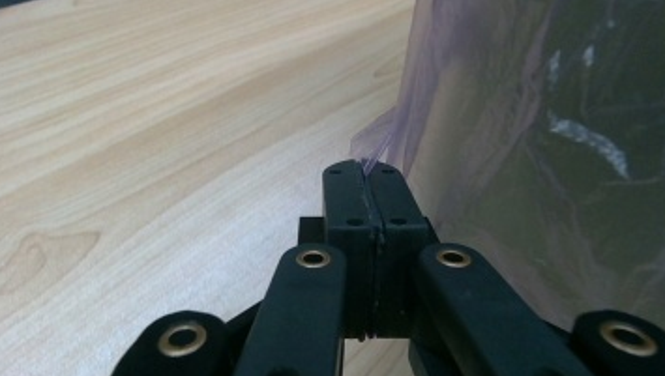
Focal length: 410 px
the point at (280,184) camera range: 189 mm
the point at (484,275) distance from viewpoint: 70 mm
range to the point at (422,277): 74 mm
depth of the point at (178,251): 163 mm
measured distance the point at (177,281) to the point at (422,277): 113 mm
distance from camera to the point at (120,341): 140 mm
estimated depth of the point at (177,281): 155 mm
